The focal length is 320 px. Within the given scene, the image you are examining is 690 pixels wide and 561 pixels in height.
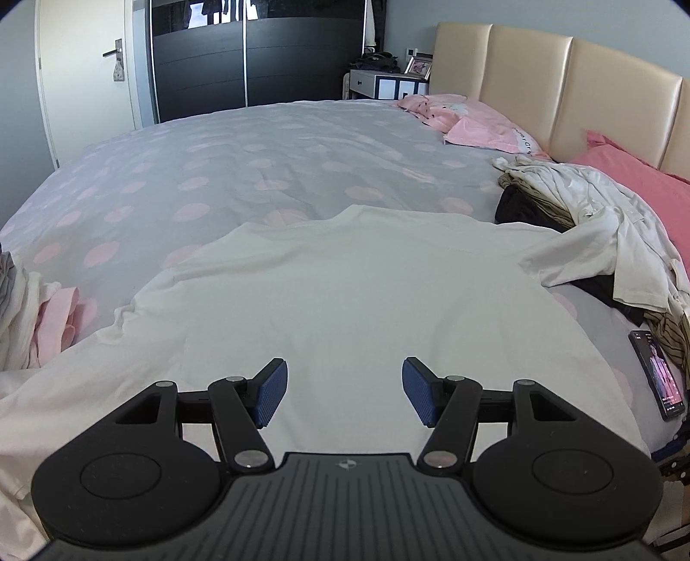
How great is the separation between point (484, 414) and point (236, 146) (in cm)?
94.3

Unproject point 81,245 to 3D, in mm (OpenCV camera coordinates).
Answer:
(-498, -80, 448)

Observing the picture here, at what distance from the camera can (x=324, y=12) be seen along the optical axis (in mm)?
1722

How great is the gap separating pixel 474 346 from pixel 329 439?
0.19 metres

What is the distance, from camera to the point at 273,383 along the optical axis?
115 millimetres

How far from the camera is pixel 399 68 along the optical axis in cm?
184.7

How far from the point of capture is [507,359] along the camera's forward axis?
320 millimetres

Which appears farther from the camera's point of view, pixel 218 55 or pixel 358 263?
pixel 218 55

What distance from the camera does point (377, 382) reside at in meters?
0.30

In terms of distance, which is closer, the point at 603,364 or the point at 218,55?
the point at 603,364

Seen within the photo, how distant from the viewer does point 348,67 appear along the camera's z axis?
206.6cm

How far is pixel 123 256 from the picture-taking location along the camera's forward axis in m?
0.42

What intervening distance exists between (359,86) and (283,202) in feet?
5.58

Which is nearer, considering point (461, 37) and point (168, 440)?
point (168, 440)

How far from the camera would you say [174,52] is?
1.58 metres

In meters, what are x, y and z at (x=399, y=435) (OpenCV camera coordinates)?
(0.045, 0.126, 0.255)

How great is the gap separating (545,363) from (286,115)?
1.25 meters

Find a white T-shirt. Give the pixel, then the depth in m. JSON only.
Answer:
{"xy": [345, 294], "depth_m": 0.391}
